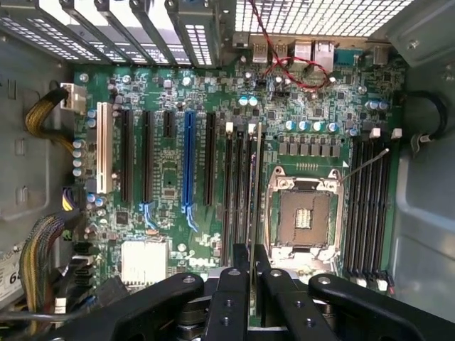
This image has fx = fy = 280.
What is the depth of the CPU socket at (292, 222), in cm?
28.0
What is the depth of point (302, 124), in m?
0.27
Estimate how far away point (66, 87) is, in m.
0.24
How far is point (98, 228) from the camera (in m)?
0.28
